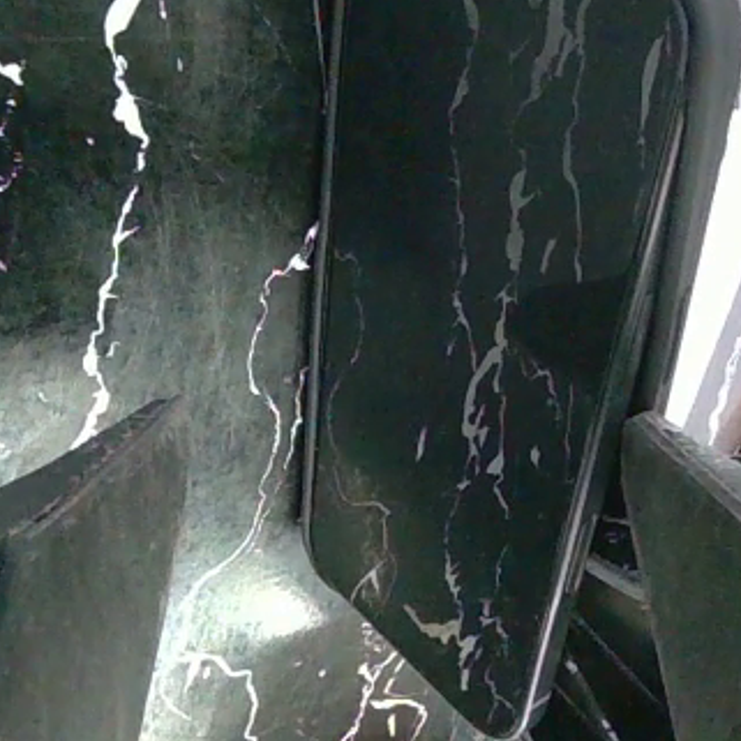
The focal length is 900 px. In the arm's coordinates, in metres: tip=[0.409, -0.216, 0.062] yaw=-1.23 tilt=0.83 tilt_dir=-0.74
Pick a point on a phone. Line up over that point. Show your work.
Phone: pixel (488, 303)
Where the gripper would land: (241, 316)
Gap right in the image ~ 0.017 m
Gap up in the image ~ 0.017 m
Image right, in the arm's axes = (cos(yaw), sin(yaw)) = (cos(-1.23), sin(-1.23)) = (0.334, -0.942)
Image up, in the arm's axes = (-sin(yaw), cos(yaw)) = (0.942, 0.334)
Move = gap right * image right + gap up * image up = 0.017 * (0.334, -0.942) + 0.017 * (0.942, 0.334) = (0.022, -0.010) m
Target = tip + move = (0.409, -0.216) + (0.022, -0.010) = (0.431, -0.226) m
Distance to move = sqrt(0.022**2 + (-0.010)**2) = 0.024 m
Lined up before moving (within 0.02 m)? 0.024 >= 0.02, so no
